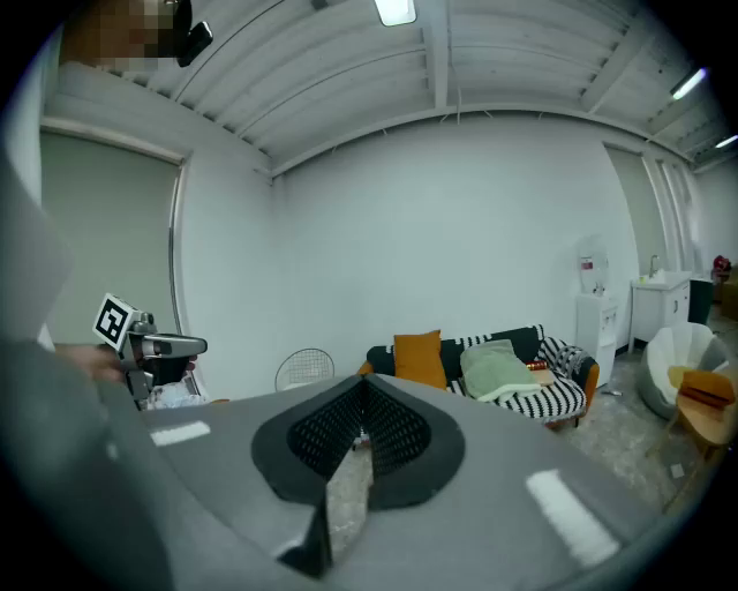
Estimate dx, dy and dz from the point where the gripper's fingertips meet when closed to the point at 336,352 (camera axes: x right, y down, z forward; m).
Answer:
(-0.379, 0.703, 1.974)

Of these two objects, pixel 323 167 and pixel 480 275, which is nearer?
pixel 480 275

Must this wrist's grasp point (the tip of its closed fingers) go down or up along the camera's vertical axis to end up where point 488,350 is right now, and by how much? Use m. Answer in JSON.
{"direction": "down", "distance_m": 0.488}

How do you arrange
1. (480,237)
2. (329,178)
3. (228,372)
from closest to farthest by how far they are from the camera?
(228,372) → (480,237) → (329,178)

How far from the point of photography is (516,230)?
1.406 meters

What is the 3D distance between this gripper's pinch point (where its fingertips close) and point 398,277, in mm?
1741

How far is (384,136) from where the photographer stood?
5.591ft

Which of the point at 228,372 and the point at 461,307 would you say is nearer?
the point at 228,372

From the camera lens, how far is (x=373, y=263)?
1.863 metres

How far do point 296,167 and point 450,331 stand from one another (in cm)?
289.9

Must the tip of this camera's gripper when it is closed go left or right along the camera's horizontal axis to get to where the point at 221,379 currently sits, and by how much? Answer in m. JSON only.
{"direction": "left", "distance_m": 1.187}

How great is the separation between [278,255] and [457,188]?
7.257 feet

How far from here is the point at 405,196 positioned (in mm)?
1712

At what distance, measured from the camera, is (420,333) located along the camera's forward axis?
1.780 meters

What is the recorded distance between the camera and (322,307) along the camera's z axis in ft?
6.832

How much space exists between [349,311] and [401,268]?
757mm

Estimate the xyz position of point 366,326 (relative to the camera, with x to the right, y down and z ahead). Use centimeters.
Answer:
(-1.1, 38.6, 194.0)

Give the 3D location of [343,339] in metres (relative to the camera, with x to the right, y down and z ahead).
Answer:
(-0.290, 0.578, 2.038)

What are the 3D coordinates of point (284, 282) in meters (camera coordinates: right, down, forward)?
(-1.047, -0.124, 2.070)

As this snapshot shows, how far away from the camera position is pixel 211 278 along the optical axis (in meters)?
1.189

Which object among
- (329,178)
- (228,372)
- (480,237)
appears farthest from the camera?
(329,178)

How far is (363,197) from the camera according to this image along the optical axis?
1838mm

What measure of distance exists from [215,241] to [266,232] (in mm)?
716

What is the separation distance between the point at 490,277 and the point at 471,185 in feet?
3.252

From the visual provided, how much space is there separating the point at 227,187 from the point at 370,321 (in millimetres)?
2132

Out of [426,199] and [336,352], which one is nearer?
[426,199]

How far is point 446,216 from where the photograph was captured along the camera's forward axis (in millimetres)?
1613
